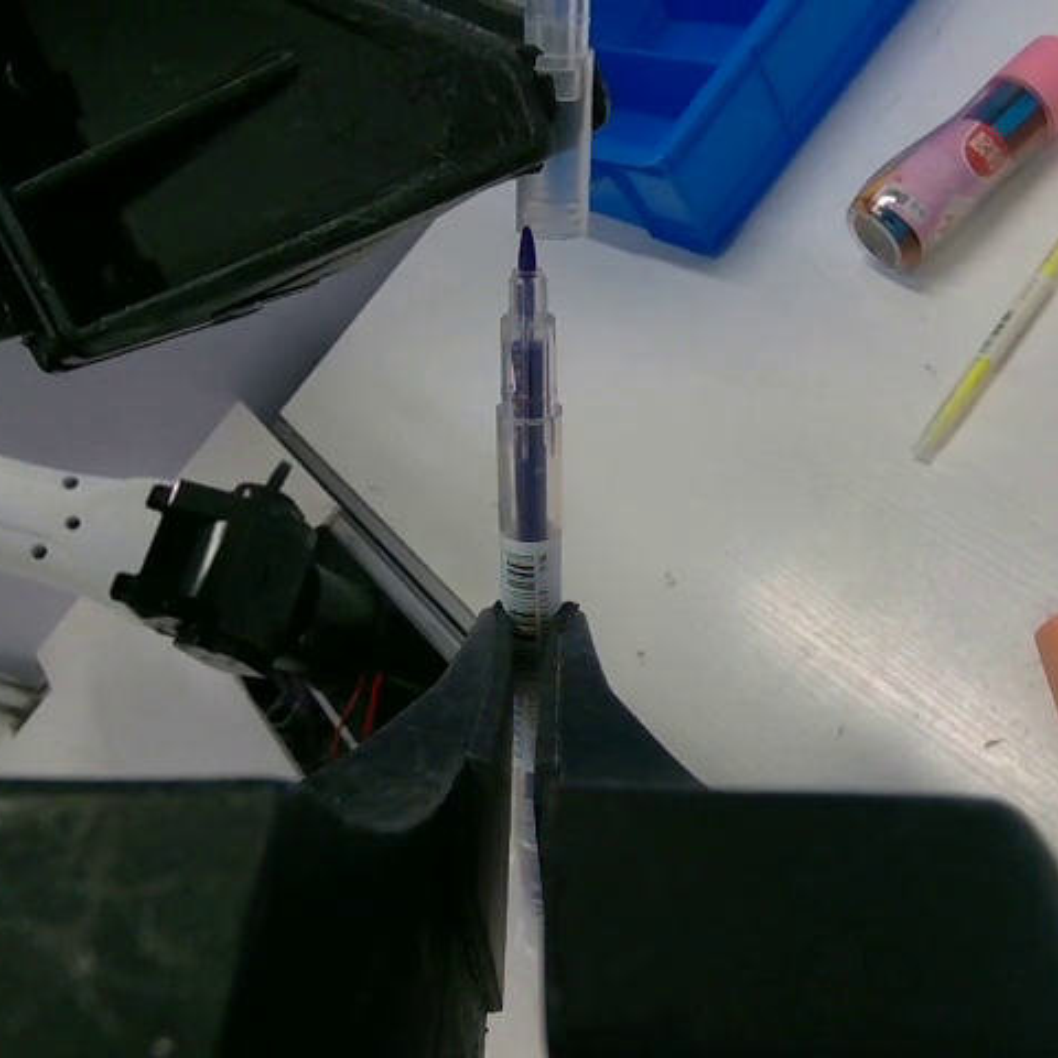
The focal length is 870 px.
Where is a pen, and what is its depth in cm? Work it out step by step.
Position in the image: (525, 474)
Opposite edges: (529, 232), (529, 629)
Span in the image = 629 - 232 = 397 px
Physical span: about 6.0 cm
Depth = focal length * physical span / span in the image = 870 * 6.0 / 397 = 13.1 cm
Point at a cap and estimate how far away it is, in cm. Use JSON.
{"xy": [556, 49], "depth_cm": 11.1}
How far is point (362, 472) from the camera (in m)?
0.603
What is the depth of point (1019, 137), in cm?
40.6
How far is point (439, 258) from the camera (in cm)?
66.4
